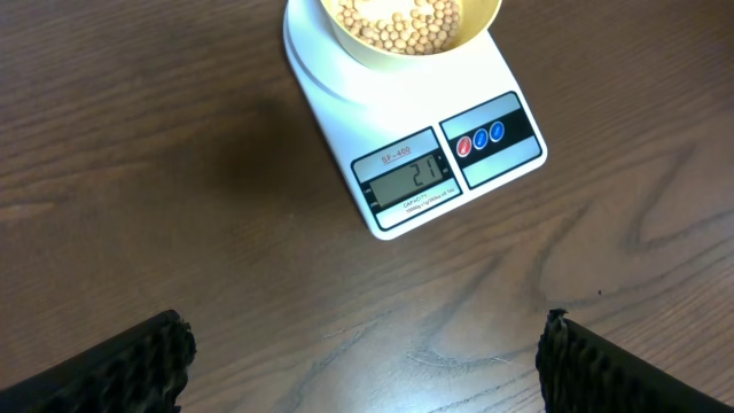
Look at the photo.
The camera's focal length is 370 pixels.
quick q: the spot at pixel (155,223) under 0.6 m from the cam? -> Yes.
Estimate the distance from the camera to the spot at pixel (469,361). -> 0.271 m.
What's the depth to the spot at pixel (614,191)? -> 0.303 m.
